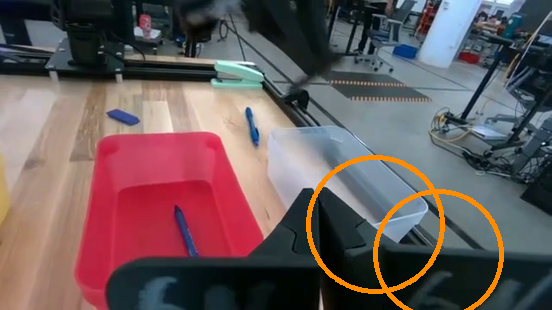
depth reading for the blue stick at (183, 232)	283mm.
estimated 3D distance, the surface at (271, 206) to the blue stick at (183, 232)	110mm.
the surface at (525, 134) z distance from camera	2785mm.
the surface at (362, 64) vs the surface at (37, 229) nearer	The surface at (37, 229).
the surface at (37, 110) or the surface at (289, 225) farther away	The surface at (37, 110).
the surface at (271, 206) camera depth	348mm.
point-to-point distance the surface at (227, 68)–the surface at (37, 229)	466mm.
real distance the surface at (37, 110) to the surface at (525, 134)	3691mm.
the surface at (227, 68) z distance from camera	625mm.
